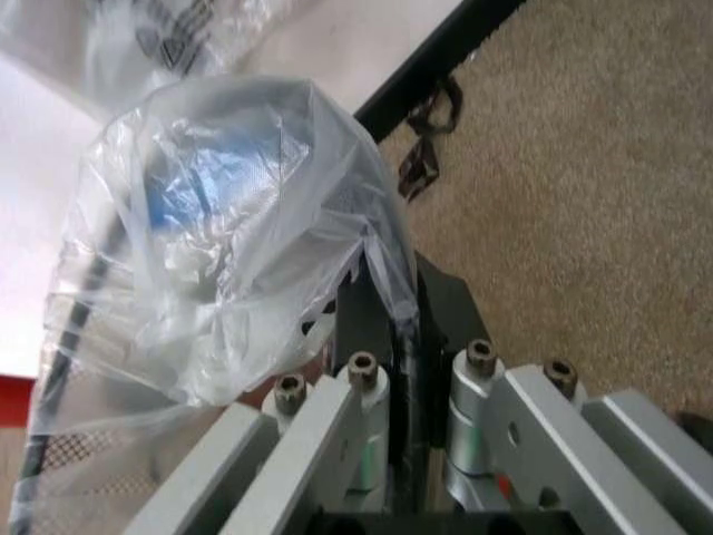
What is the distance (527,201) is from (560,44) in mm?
125

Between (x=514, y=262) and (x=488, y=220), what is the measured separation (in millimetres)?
44

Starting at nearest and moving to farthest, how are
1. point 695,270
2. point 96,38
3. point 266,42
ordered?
point 695,270 < point 96,38 < point 266,42

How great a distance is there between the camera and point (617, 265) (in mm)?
288

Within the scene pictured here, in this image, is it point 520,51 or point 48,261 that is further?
point 48,261

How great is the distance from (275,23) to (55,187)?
1.058ft

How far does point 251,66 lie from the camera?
374mm

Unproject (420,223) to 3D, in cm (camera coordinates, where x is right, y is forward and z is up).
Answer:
(7.8, 41.6, 4.1)

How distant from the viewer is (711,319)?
0.812ft

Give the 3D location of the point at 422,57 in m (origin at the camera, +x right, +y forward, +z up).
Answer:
(0.080, 0.410, 0.182)

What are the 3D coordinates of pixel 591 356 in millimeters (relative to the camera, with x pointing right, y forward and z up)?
(190, 286, -51)

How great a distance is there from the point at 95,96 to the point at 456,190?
1.149 ft

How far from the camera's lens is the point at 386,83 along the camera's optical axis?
16.94 inches

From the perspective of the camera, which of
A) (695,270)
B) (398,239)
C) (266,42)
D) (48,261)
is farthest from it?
(48,261)

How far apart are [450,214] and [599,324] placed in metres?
0.161

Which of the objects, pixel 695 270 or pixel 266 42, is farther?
pixel 266 42

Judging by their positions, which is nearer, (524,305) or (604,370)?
(604,370)

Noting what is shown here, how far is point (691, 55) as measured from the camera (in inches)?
11.36

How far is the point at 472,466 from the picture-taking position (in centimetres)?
9.1

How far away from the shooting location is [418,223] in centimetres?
41.8

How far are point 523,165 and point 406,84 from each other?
0.510 ft

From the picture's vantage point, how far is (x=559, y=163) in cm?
33.4

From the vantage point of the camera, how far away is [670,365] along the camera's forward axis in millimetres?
255
